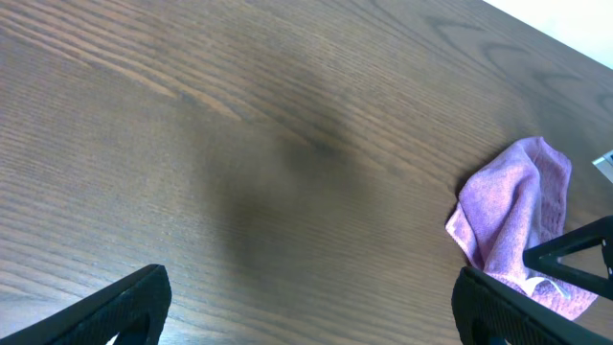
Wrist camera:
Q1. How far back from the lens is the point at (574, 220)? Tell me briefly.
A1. Around 408 mm.

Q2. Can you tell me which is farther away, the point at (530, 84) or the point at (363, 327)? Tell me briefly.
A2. The point at (530, 84) is the more distant one.

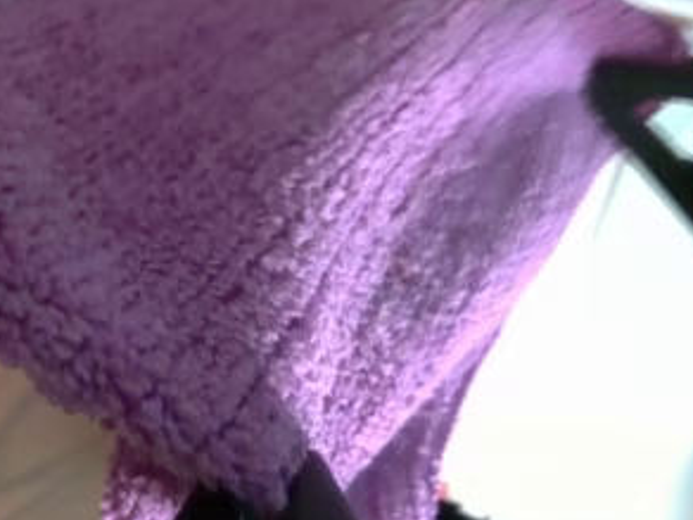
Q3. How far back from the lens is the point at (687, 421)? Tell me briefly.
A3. Around 3641 mm.

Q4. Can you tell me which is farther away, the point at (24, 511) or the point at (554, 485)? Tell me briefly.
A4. The point at (554, 485) is the more distant one.

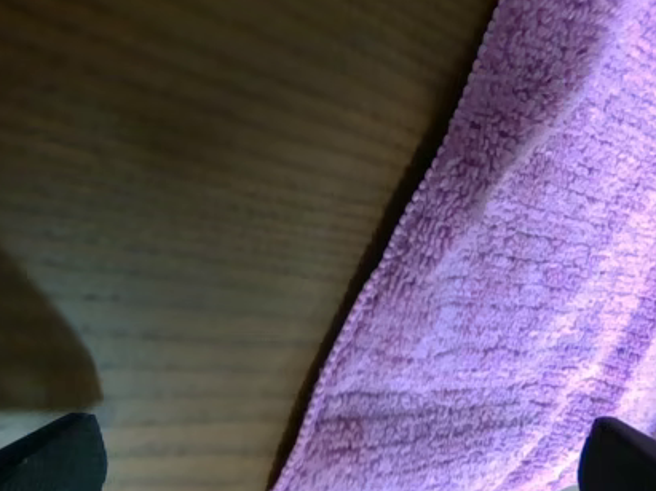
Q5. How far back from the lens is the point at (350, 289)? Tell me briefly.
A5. Around 124 mm.

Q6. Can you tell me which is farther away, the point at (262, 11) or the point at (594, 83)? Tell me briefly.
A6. The point at (594, 83) is the more distant one.

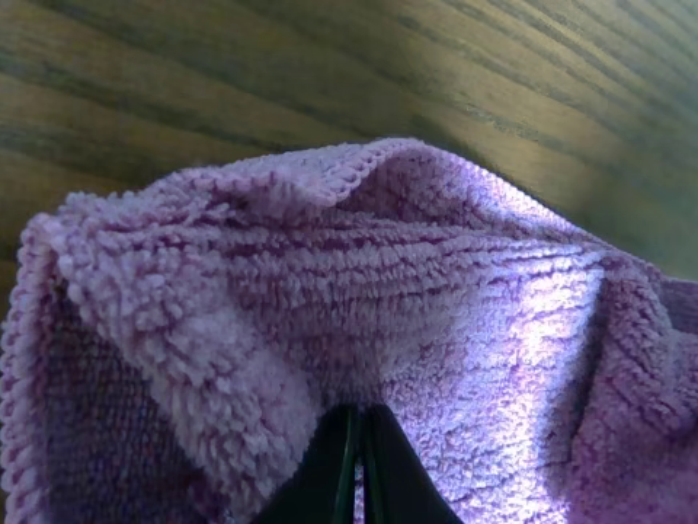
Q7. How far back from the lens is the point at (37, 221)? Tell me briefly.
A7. Around 65 mm.

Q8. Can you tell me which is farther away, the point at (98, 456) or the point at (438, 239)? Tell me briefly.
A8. The point at (438, 239) is the more distant one.

